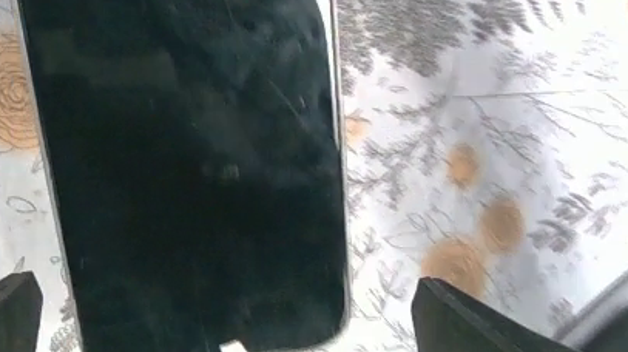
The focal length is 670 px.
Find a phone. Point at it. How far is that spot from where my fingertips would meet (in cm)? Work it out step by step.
Where the fingertips would meet: pixel (229, 291), depth ≈ 14.9 cm
Phone: pixel (179, 50), depth ≈ 15.0 cm
Forward = object depth - fingertip depth = 15.0 - 14.9 = 0.1 cm
Right of the fingertips ≈ -1.1 cm
Down from the fingertips ≈ -5.4 cm
Distance = sqrt(forward^2 + right^2 + down^2) = sqrt(0.1^2 + (-1.1)^2 + (-5.4)^2) = 5.5 cm
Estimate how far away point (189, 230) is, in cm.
16.1
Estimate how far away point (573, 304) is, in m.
0.362
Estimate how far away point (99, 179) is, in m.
0.155
